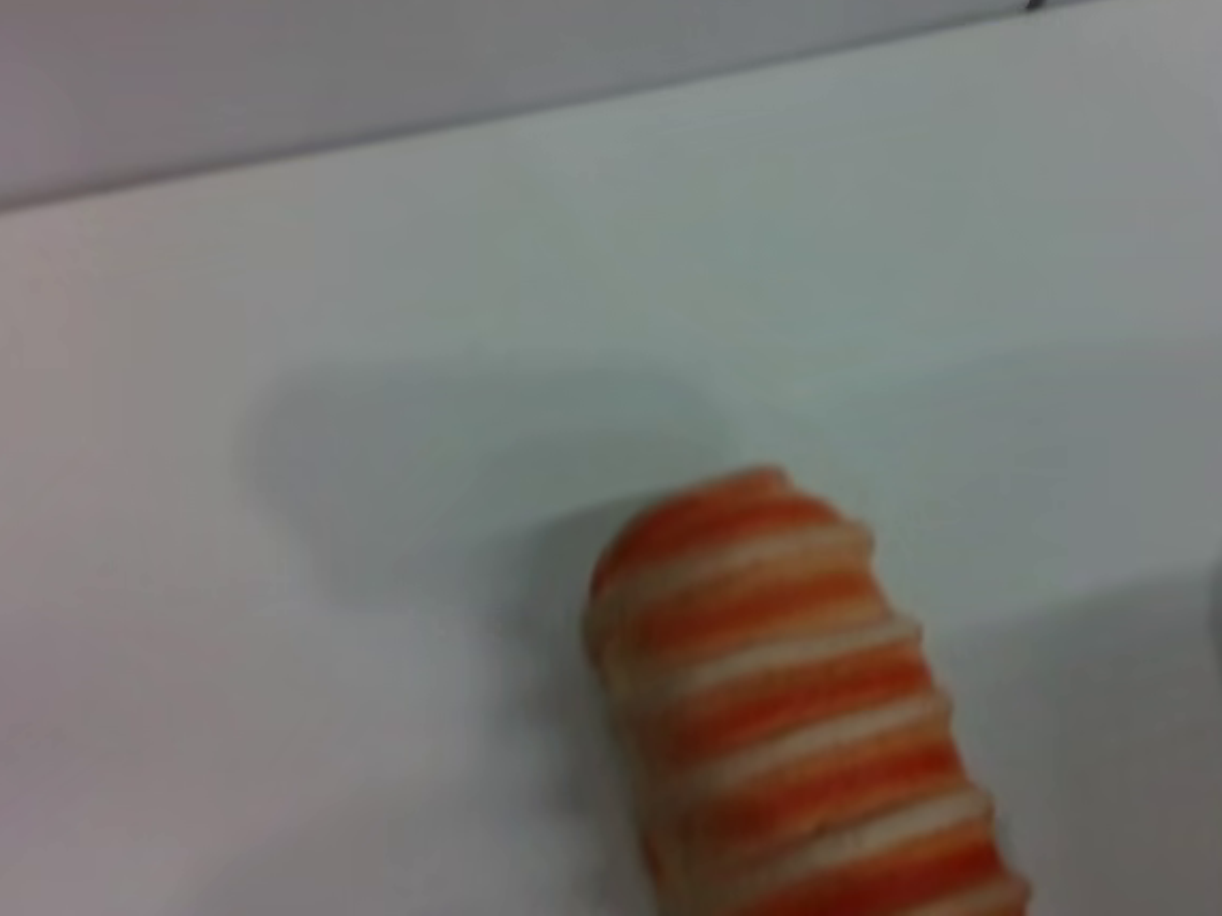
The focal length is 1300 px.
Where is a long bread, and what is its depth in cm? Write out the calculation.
Position in the image: (797, 692)
Opposite edges: (626, 765), (933, 679)
Apparent size = sqrt((933 - 626)^2 + (765 - 679)^2) = 319 px
Actual size: about 5.9 cm
Depth = focal length * actual size / apparent size = 1300 * 5.9 / 319 = 24.0 cm
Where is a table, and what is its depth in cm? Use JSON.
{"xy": [617, 253], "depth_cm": 32.0}
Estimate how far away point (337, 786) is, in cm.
26.2
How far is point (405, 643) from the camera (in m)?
0.28
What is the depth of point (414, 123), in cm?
33.2
